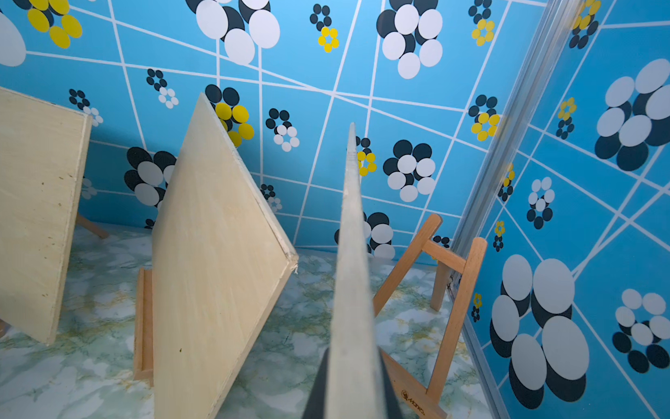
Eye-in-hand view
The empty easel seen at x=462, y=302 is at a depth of 366 mm.
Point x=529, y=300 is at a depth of 442 mm.
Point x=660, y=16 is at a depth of 306 mm.
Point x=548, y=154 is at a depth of 440 mm.
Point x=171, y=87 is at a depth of 529 mm.
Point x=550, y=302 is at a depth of 403 mm.
